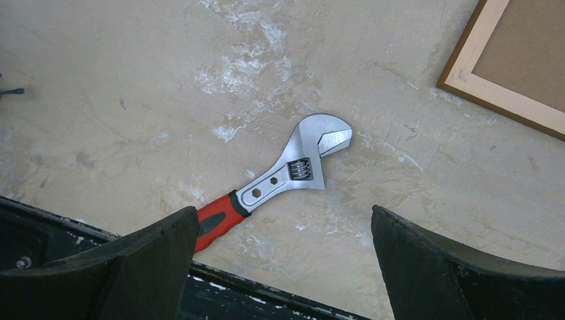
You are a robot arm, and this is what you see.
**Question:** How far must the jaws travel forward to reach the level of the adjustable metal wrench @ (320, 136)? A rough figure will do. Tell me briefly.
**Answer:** Close to 11 centimeters.

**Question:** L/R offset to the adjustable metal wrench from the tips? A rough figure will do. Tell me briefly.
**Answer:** Something like 3 centimeters to the right.

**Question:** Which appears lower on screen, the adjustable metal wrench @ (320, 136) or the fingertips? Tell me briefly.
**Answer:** In the shot, the fingertips appear lower than the adjustable metal wrench @ (320, 136).

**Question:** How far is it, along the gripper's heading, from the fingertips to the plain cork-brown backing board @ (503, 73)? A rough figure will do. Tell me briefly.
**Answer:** Looks like 13 centimeters.

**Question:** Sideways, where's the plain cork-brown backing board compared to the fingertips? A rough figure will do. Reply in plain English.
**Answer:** For the plain cork-brown backing board: 18 centimeters to the right.

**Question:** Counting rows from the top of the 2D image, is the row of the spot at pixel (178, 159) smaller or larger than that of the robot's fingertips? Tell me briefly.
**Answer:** The row number is smaller for the spot at pixel (178, 159).

